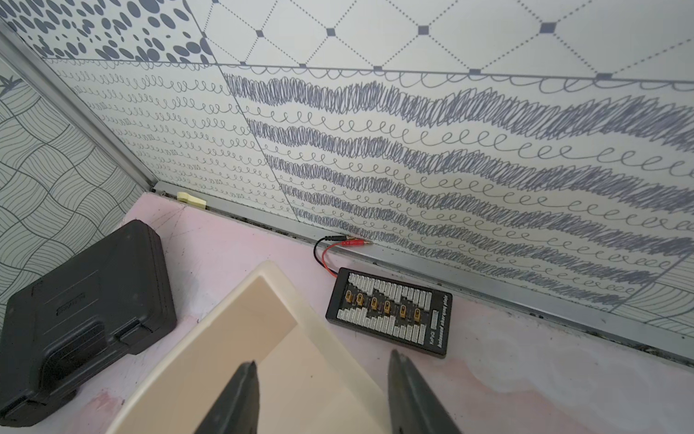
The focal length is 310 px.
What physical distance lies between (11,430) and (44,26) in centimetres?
51.8

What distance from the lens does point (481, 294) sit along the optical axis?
411mm

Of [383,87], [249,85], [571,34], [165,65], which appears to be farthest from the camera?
[165,65]

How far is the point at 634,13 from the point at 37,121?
2.397 feet

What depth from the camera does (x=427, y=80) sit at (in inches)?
9.09

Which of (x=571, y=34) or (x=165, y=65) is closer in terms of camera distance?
(x=571, y=34)

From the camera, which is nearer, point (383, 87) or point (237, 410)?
point (237, 410)

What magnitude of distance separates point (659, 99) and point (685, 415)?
11.24 inches

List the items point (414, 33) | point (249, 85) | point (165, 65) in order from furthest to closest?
point (165, 65) > point (249, 85) > point (414, 33)

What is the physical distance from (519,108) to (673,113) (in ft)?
0.249

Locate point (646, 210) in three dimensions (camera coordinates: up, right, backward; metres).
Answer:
(0.006, 0.220, -0.251)

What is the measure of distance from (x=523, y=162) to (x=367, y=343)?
25.3cm

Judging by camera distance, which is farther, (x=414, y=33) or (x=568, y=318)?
(x=568, y=318)

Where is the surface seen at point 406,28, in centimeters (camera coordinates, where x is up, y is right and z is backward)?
(11.7, 3.9, -20.6)

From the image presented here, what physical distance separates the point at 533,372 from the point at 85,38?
2.069 feet

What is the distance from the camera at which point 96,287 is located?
0.423 meters

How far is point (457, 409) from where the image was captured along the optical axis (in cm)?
34.1

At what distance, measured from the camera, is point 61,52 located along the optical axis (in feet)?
1.294

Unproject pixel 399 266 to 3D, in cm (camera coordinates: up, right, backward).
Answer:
(-6.3, 7.1, -44.7)

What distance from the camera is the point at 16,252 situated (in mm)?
477

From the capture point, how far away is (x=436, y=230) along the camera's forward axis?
0.379 m

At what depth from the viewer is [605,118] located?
20.8cm

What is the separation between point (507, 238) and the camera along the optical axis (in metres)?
0.340
